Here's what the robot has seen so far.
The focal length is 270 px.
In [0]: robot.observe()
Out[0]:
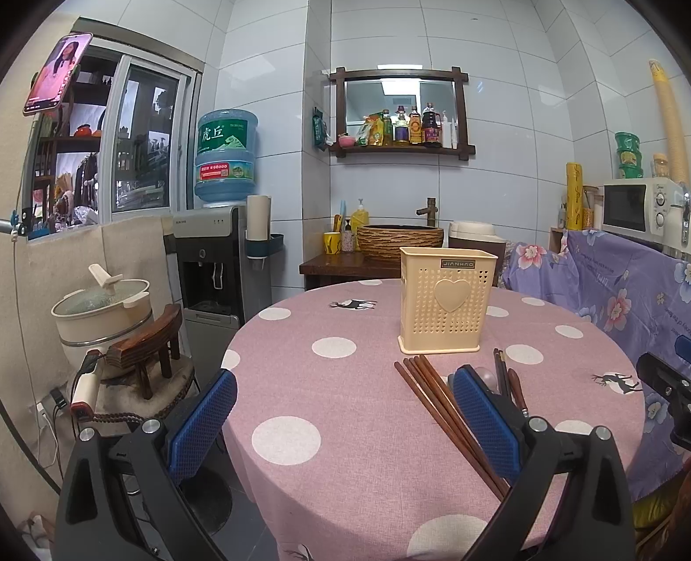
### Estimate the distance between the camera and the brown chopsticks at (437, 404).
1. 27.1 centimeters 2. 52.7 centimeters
1

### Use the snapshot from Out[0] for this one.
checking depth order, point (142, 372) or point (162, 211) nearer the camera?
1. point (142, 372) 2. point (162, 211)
1

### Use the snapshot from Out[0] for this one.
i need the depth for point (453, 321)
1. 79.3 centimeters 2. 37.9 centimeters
2

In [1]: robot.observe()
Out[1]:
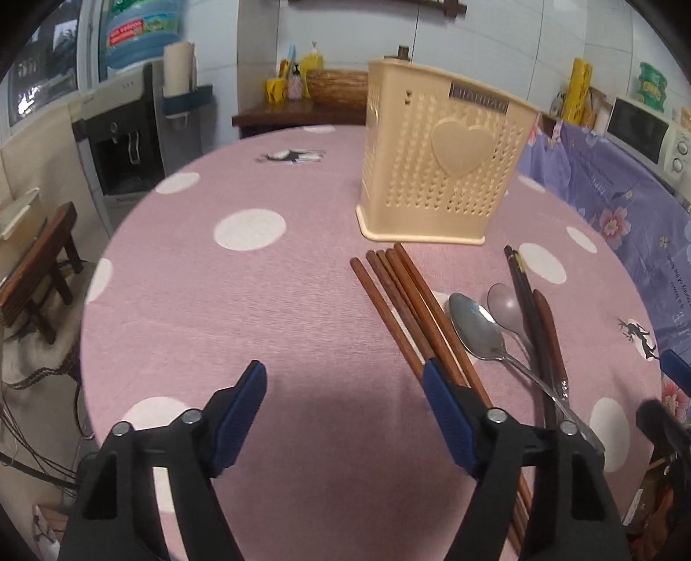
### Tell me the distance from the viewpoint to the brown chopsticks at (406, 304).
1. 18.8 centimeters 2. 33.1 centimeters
1

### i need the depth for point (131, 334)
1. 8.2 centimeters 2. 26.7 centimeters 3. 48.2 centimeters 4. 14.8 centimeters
4

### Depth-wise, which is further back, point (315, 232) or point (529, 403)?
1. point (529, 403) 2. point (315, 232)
2

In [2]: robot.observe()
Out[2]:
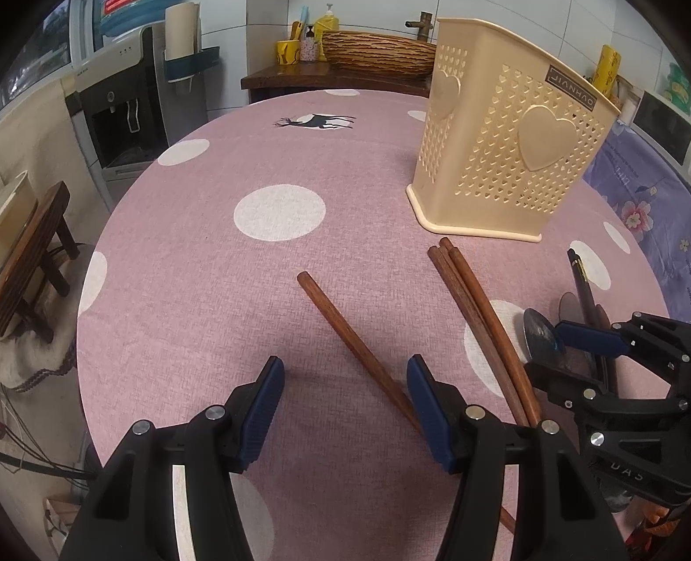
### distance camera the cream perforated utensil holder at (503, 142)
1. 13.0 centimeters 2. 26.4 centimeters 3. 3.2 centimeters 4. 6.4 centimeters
1

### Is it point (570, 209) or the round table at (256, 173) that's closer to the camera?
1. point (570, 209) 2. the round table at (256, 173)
2

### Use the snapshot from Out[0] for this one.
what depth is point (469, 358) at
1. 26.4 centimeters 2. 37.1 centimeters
2

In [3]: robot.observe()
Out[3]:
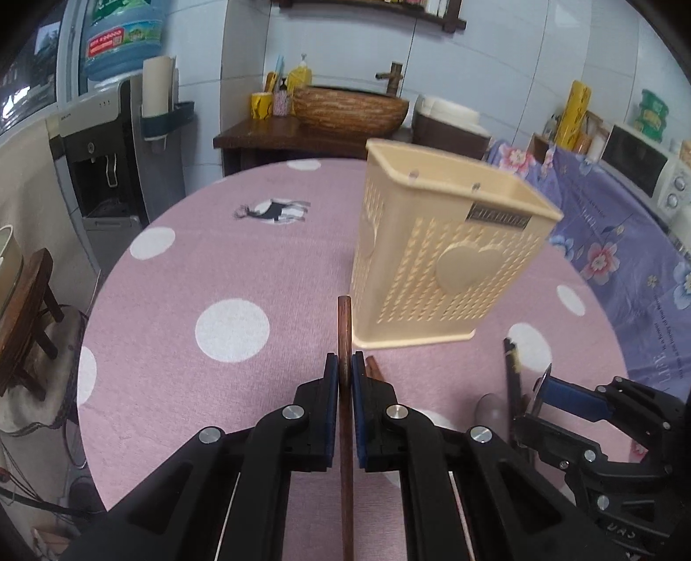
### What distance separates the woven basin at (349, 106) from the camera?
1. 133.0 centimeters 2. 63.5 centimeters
2

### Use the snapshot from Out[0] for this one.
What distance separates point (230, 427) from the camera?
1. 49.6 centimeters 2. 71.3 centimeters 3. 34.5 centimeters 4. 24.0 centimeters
4

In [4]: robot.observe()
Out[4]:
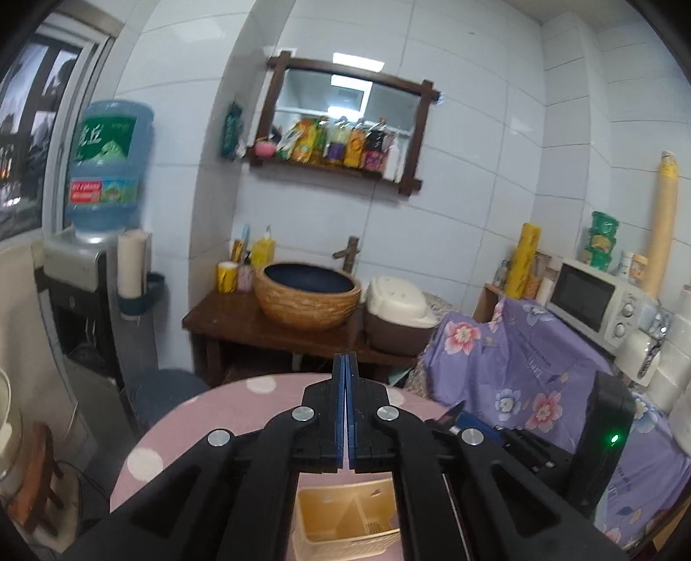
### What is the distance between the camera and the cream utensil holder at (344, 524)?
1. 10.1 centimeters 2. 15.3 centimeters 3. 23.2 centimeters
3

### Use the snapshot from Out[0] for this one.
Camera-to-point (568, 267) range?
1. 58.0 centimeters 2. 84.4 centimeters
2

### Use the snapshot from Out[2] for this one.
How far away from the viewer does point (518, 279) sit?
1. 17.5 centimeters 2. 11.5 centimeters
1

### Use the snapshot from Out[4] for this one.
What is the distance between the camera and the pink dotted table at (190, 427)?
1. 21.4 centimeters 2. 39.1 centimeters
2

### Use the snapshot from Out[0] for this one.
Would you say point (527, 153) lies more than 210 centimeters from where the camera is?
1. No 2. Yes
1

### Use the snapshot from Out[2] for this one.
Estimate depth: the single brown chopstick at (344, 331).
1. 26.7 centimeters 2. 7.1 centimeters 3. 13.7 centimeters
3

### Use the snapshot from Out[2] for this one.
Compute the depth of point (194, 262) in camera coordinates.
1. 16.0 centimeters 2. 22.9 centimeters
1

